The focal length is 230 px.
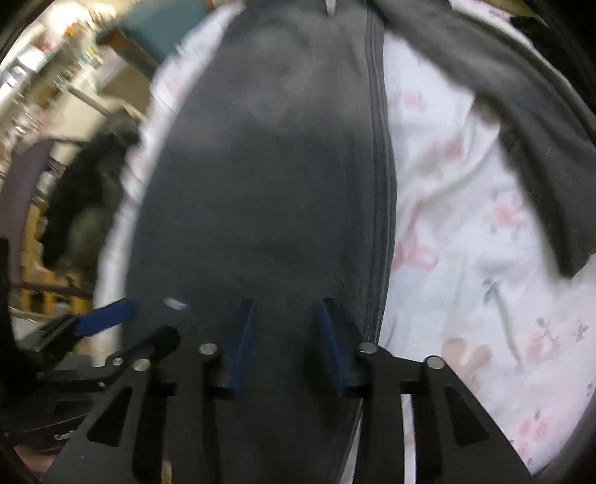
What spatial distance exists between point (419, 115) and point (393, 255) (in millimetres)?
120

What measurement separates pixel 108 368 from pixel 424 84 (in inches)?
11.58

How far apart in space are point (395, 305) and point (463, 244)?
59mm

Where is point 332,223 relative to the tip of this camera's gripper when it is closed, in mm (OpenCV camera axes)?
(26, -52, 14)

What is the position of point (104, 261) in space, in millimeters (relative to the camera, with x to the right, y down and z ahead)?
(-222, 16, 210)

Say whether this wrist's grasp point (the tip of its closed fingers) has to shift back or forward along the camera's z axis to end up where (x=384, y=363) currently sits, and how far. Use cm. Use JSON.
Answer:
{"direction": "back", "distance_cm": 6.2}

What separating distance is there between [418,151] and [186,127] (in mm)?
235

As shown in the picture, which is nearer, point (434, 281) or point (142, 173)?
point (434, 281)

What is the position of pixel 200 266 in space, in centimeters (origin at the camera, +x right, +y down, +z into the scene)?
(-6.6, 1.4, 16.5)

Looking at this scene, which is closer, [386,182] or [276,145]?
[386,182]

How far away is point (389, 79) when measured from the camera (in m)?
0.158

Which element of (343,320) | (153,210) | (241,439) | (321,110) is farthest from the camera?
(153,210)

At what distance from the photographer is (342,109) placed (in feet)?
0.529

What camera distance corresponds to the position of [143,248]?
0.190 metres

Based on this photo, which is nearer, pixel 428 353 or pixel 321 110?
pixel 428 353

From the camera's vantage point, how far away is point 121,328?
16.3 centimetres

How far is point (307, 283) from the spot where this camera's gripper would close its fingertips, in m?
0.020

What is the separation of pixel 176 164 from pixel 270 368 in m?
0.206

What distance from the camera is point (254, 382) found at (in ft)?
0.429

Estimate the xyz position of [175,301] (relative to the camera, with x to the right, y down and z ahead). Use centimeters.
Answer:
(-9.1, 4.3, 16.5)

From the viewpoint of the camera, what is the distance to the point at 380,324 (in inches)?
4.67

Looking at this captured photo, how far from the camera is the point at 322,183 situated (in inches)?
5.97

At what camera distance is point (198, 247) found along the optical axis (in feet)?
0.555

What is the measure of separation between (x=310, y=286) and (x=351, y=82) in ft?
0.599

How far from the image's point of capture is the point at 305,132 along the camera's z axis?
166mm

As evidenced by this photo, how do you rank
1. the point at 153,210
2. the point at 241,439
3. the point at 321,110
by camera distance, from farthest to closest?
the point at 153,210 > the point at 321,110 > the point at 241,439

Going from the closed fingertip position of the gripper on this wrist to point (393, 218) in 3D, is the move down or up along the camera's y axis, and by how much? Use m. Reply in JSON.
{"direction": "up", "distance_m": 0.054}
